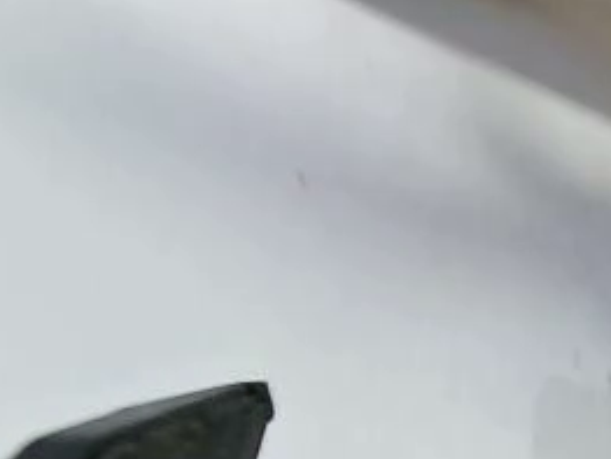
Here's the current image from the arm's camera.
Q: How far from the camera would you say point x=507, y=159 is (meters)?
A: 0.199 m
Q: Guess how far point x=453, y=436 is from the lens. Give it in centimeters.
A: 16.4 cm
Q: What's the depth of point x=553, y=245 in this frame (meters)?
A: 0.181 m
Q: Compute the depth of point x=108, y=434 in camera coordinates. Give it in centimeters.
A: 7.4 cm
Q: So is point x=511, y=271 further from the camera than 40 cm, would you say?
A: No
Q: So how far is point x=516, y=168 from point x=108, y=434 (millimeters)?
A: 149 mm
